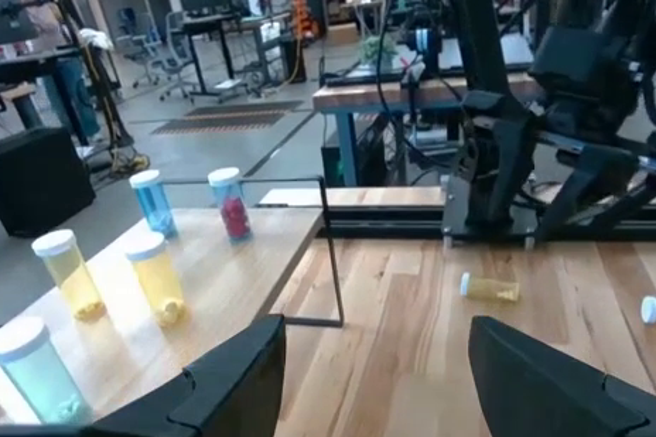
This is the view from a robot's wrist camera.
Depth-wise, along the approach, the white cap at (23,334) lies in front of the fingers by 3.8 in.
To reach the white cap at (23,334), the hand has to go left.
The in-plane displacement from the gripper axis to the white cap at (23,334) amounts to 6.6 in to the left and 2.2 in down.
